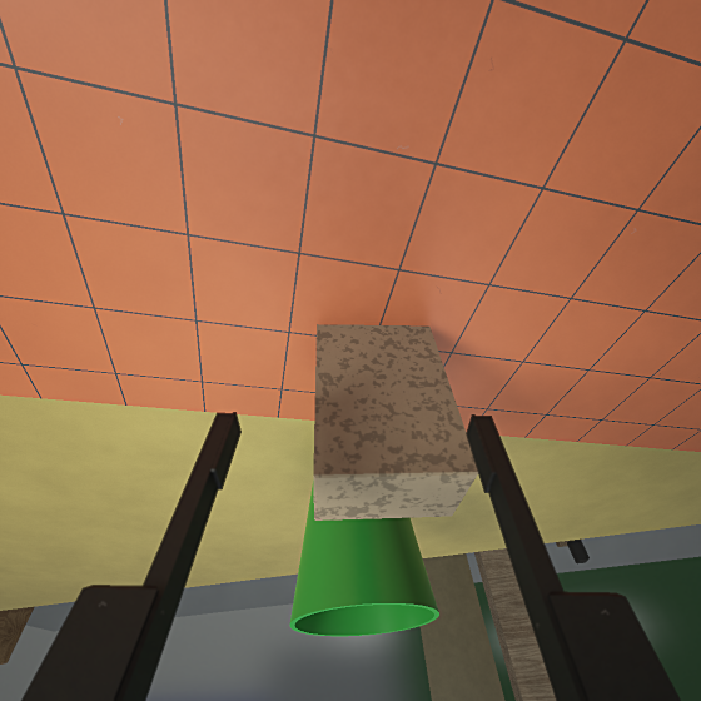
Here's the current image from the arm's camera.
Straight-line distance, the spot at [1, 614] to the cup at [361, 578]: 183 cm.
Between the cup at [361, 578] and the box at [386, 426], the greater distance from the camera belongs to the cup.
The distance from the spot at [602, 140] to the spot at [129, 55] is 17 cm.
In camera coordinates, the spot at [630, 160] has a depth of 14 cm.
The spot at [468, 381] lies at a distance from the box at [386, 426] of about 10 cm.
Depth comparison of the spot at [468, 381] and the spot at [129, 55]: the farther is the spot at [468, 381].
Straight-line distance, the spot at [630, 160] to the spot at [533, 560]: 15 cm.
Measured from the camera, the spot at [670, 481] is 35 cm away.
